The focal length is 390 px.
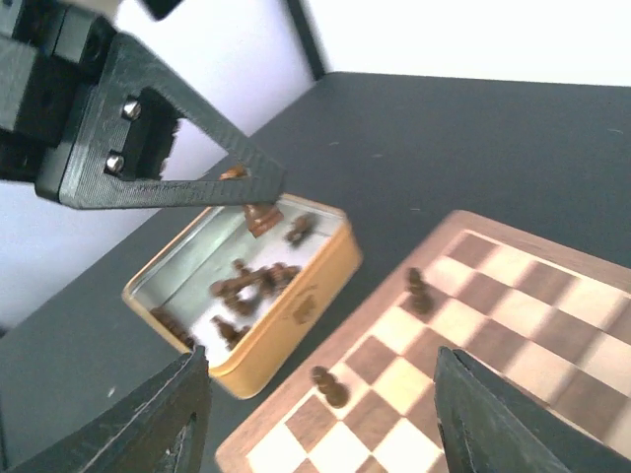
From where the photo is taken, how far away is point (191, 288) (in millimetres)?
446

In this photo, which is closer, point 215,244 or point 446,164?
point 446,164

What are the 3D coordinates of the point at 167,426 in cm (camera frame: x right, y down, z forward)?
(-2.6, 3.4, 7.0)

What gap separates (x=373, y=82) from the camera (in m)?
0.661

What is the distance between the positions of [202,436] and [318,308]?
268 mm

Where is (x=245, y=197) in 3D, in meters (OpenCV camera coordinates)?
(-0.027, -0.016, 0.158)

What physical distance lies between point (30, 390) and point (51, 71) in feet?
1.462

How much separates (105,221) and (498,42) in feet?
2.173

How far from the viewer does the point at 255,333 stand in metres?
0.303

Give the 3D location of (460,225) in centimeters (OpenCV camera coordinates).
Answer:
(13.1, -1.1, 33.9)

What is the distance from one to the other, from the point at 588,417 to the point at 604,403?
0.013m

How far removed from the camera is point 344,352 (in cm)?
29.5

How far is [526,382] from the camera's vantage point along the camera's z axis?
23.4 centimetres

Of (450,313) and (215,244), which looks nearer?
(450,313)

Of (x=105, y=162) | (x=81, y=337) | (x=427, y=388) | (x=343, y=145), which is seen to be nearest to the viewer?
(x=105, y=162)

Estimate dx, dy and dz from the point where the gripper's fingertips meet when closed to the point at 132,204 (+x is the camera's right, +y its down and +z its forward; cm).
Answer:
(-7.1, -4.6, 5.0)

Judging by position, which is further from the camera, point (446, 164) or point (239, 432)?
point (446, 164)

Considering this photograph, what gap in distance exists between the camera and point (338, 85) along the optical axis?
70.4cm

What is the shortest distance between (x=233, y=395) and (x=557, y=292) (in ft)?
0.874

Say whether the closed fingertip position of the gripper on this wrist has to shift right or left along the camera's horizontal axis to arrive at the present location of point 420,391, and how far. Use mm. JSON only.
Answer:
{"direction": "right", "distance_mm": 69}

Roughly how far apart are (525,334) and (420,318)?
0.232 feet

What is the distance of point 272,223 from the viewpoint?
6.75 inches

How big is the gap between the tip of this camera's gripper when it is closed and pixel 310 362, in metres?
0.214

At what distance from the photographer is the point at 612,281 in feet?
0.841

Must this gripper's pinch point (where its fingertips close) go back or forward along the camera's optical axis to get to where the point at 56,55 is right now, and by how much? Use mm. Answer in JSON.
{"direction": "forward", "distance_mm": 29}

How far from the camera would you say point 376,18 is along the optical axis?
2.110 ft

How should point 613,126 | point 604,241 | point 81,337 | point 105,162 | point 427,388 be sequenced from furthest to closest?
point 81,337
point 613,126
point 604,241
point 427,388
point 105,162
